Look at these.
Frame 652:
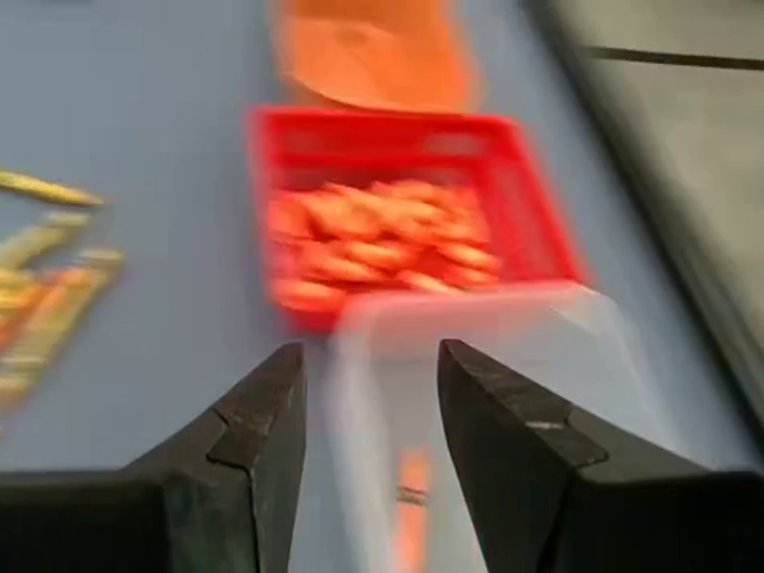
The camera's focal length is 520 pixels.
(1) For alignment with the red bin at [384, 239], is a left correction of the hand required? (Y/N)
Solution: N
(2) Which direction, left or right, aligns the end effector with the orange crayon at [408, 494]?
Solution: right
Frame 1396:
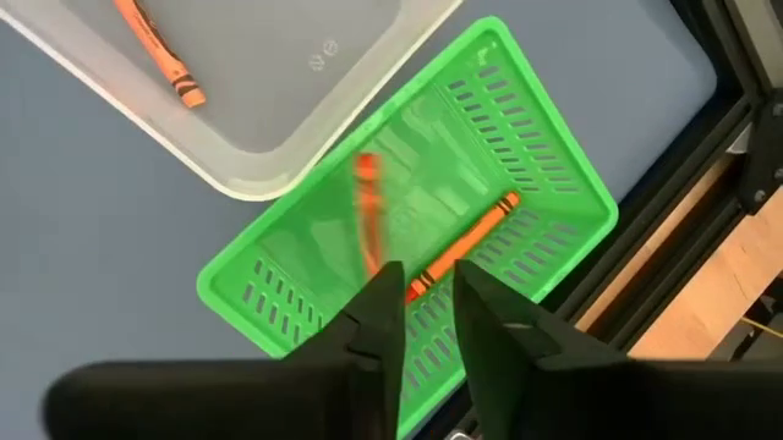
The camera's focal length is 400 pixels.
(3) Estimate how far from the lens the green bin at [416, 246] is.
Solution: 0.222 meters
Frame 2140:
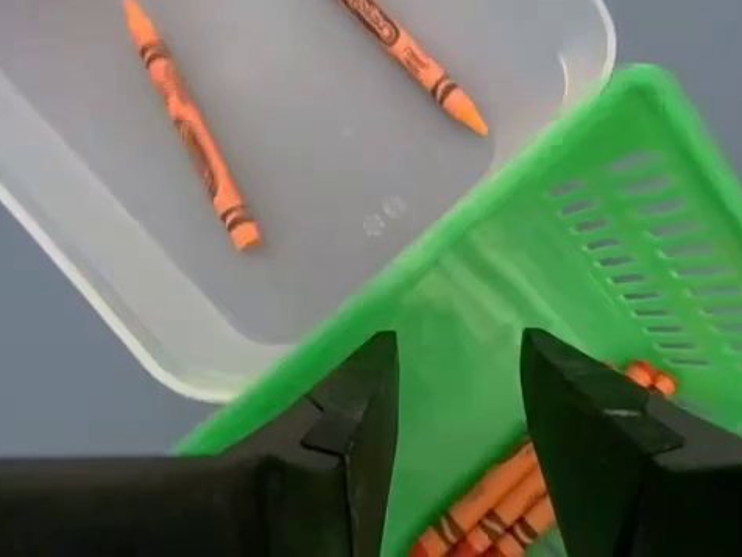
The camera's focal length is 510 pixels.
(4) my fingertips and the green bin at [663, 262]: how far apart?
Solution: 0.075 meters
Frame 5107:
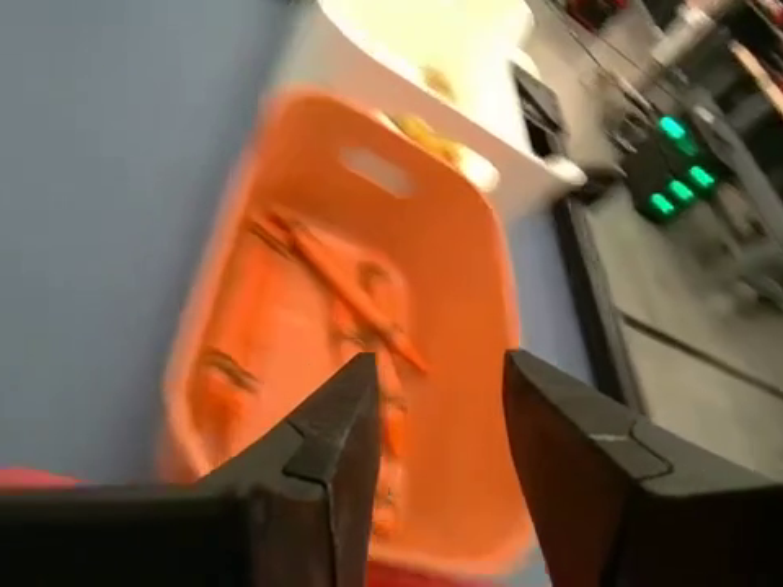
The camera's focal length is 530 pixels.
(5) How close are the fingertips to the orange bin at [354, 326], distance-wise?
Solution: 0.110 meters
